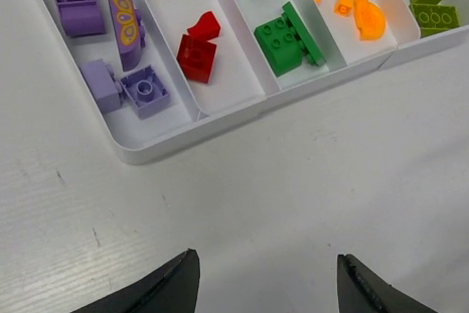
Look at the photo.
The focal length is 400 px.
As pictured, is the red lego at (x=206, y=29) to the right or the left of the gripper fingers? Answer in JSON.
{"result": "left"}
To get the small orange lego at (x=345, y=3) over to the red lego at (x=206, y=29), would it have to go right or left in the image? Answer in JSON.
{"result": "left"}
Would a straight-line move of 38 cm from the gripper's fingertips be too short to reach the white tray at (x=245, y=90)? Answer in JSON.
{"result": false}
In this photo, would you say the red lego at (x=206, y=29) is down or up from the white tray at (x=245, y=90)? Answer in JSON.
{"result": "up"}
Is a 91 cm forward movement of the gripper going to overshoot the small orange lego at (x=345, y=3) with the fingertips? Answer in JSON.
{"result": true}
